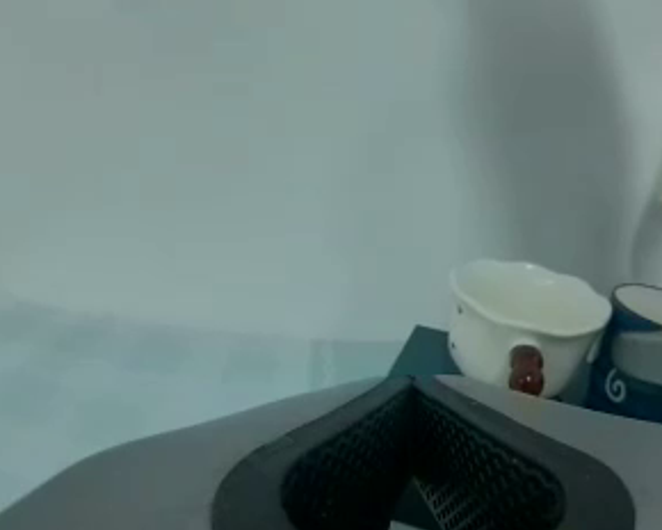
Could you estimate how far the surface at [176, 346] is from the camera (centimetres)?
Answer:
About 35.6 centimetres from the camera.
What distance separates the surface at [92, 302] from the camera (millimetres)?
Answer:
Close to 402 millimetres.
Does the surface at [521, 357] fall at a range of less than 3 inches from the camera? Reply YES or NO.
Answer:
NO
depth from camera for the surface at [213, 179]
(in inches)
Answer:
13.7 inches or so.
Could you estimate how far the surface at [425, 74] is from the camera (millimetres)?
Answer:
It's about 304 millimetres away.
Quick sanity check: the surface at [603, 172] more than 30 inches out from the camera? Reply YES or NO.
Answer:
NO
